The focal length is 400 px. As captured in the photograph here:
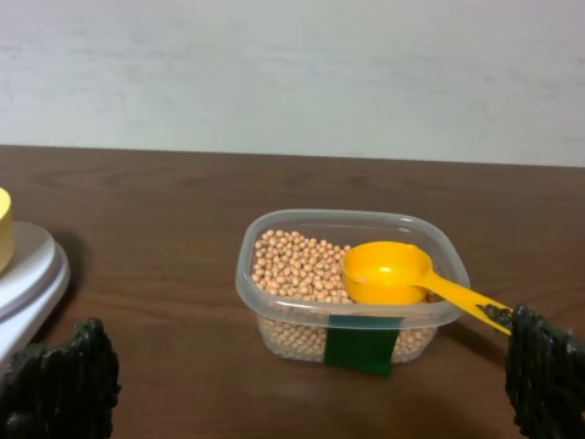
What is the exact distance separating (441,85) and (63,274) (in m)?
0.52

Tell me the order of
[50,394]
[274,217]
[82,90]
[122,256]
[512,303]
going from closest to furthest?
[50,394] → [274,217] → [512,303] → [122,256] → [82,90]

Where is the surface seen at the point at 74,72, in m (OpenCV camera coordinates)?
(-0.303, -0.205, 0.554)

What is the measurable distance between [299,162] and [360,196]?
127mm

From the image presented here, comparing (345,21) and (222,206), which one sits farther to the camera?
(345,21)

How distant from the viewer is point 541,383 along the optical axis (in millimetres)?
83

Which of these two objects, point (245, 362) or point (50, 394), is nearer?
point (50, 394)

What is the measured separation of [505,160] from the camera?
2.024ft

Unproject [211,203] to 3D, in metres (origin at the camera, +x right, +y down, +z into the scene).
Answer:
(-0.099, -0.020, 0.487)

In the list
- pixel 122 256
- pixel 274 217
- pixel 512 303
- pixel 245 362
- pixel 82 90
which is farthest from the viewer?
pixel 82 90

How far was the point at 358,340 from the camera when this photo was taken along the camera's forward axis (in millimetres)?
262

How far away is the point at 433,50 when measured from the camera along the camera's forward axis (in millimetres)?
536

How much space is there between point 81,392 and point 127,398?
0.21m

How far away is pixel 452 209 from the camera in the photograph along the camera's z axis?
0.49 meters

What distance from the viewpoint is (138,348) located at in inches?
11.81

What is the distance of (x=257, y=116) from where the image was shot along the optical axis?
58.6 centimetres

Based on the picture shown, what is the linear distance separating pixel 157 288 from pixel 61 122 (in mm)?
384

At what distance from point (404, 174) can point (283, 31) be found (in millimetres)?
260

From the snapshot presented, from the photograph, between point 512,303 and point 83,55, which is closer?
point 512,303

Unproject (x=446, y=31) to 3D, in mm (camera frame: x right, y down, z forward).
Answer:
(208, -254, 523)

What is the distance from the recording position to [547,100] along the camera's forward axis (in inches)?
22.34

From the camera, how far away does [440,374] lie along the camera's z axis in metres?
0.29

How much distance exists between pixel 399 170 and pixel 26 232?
46.8 centimetres
